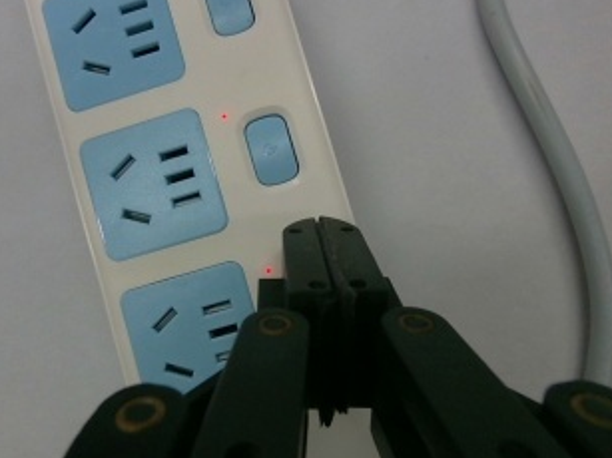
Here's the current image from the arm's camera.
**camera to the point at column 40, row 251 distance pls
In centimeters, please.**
14.4 centimeters

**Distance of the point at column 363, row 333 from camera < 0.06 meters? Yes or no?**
No

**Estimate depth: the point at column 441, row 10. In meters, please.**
0.144 meters

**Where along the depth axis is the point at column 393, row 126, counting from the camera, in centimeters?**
14.3 centimeters

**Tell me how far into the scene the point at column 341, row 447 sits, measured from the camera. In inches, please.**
3.9 inches

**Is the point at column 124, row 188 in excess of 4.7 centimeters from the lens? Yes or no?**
Yes

